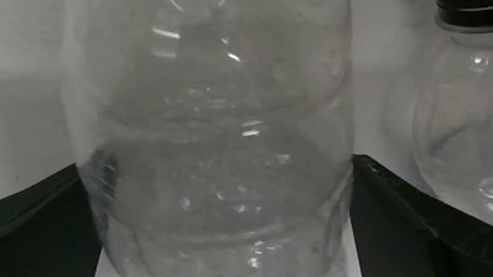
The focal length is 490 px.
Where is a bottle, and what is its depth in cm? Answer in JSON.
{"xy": [207, 93], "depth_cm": 12.0}
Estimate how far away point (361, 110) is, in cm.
15.9
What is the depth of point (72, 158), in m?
0.15
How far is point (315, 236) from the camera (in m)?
0.14
